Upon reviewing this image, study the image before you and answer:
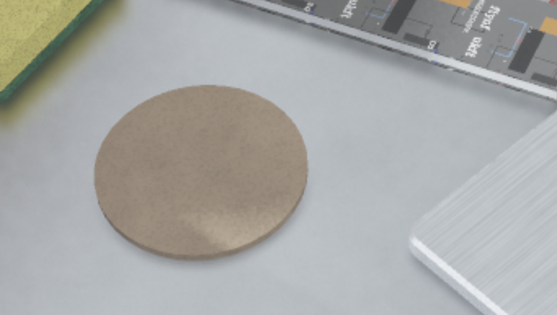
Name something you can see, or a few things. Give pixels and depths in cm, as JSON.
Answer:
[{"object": "coaster", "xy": [201, 172], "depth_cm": 78.5}]

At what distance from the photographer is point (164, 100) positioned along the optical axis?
2.666 feet

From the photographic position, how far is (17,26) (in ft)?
2.684

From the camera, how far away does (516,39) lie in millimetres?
815

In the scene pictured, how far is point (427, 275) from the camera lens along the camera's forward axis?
0.748m

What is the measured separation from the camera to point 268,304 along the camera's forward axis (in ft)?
2.440
